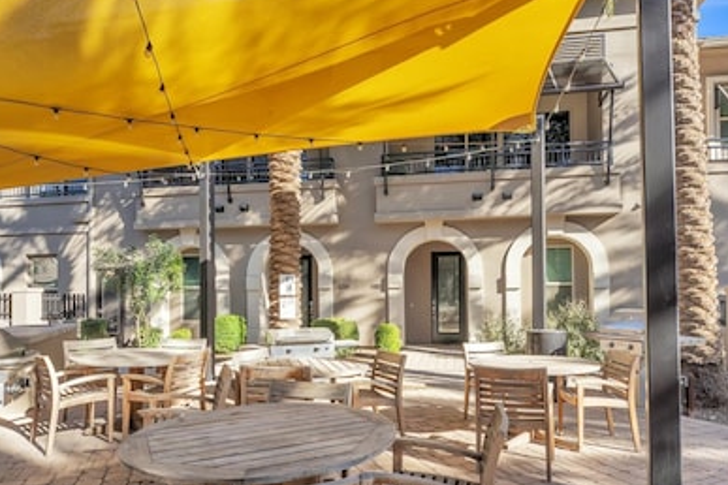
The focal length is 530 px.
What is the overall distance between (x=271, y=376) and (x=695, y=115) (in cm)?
608

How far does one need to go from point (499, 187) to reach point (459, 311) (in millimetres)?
3496

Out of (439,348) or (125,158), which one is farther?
(439,348)

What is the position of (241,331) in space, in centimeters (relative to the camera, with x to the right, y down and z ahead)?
(-291, 217, 1247)

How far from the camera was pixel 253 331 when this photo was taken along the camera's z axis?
44.2 ft

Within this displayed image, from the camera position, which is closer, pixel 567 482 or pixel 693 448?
pixel 567 482

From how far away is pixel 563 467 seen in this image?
425 centimetres

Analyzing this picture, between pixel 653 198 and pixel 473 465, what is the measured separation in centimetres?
260

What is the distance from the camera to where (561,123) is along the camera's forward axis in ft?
43.3

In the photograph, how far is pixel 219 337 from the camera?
1194 centimetres

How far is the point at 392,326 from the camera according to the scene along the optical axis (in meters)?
12.0

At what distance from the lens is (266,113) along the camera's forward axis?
4888 mm

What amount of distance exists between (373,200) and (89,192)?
7845 mm

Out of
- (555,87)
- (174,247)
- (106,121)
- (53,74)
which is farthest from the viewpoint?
(174,247)

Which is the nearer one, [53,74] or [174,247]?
[53,74]

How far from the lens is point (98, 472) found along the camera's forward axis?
4.26 meters

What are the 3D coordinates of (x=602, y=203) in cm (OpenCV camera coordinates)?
(531, -82, 1167)

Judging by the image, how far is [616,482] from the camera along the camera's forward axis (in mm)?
3913

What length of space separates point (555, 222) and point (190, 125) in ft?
30.3

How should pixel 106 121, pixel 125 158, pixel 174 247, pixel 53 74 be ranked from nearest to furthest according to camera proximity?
1. pixel 53 74
2. pixel 106 121
3. pixel 125 158
4. pixel 174 247

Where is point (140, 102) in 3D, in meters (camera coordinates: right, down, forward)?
(-1.77, -1.09, 4.31)

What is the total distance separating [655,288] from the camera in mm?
3416

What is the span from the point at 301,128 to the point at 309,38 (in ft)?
5.84
